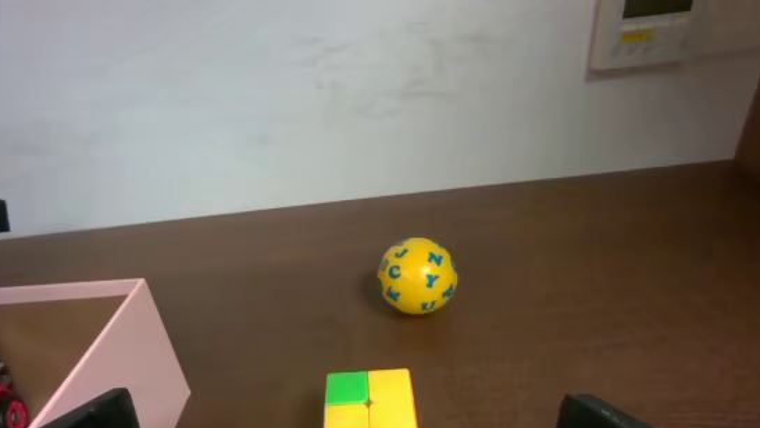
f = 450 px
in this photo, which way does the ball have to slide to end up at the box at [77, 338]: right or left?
left
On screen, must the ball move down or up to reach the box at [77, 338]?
down
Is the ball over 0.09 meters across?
No
